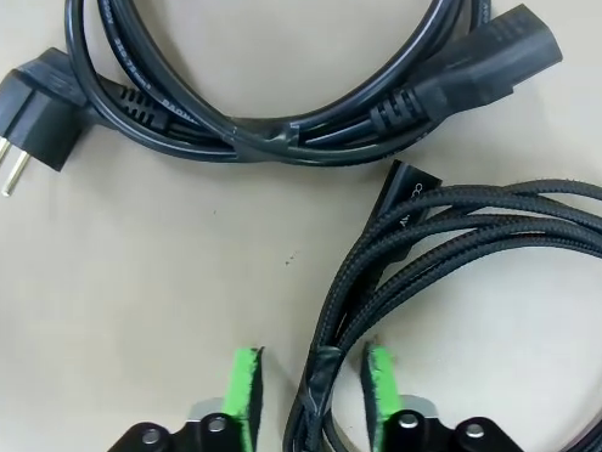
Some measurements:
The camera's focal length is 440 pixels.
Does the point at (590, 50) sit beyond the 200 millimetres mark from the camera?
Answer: nope
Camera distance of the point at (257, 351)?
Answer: 150 millimetres
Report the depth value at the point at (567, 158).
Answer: 141 millimetres
